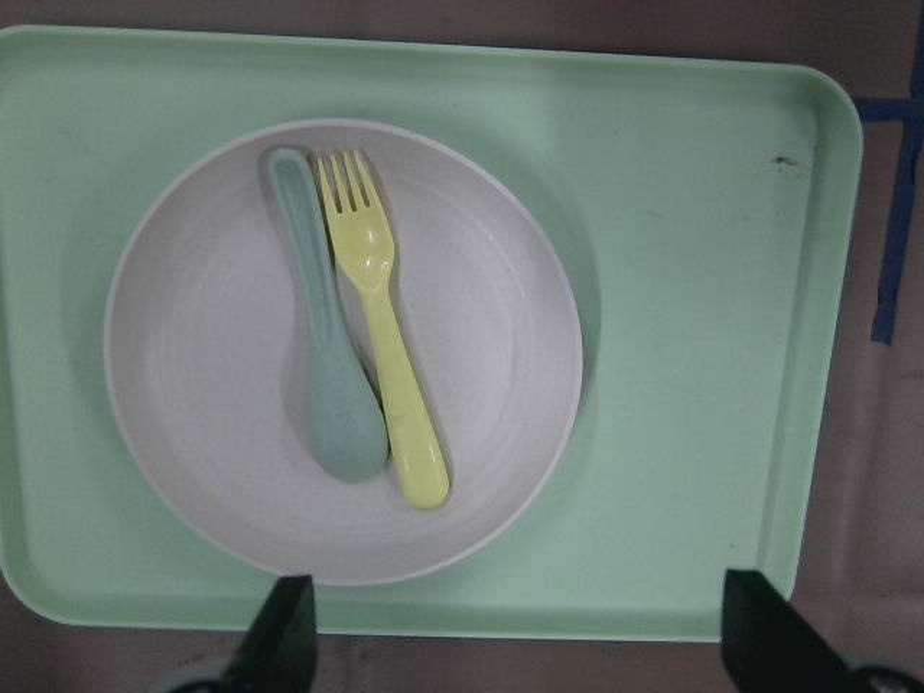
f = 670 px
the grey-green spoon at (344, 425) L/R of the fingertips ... left
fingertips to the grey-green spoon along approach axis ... 0.14 metres
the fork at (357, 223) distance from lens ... 0.28 metres
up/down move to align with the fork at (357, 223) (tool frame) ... up: 0.10 metres
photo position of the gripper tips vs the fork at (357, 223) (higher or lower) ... lower
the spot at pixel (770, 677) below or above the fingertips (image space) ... below
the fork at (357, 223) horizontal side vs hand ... left
